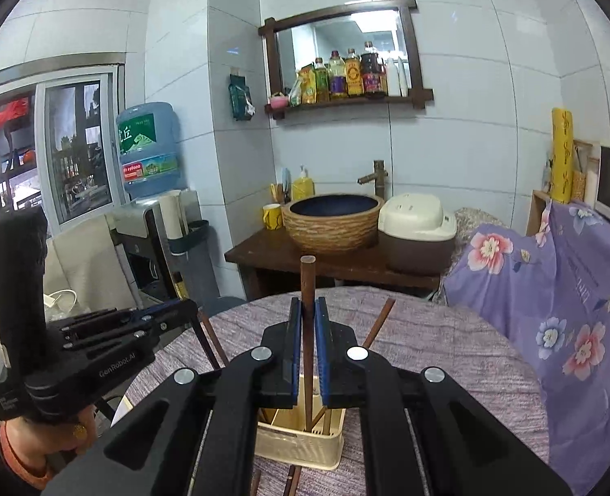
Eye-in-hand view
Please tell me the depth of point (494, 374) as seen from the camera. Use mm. 309
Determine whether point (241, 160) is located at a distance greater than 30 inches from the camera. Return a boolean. True
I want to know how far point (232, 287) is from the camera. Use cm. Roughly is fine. 114
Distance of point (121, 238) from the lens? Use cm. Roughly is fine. 93
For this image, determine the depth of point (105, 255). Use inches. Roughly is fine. 35
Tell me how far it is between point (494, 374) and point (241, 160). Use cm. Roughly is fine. 111
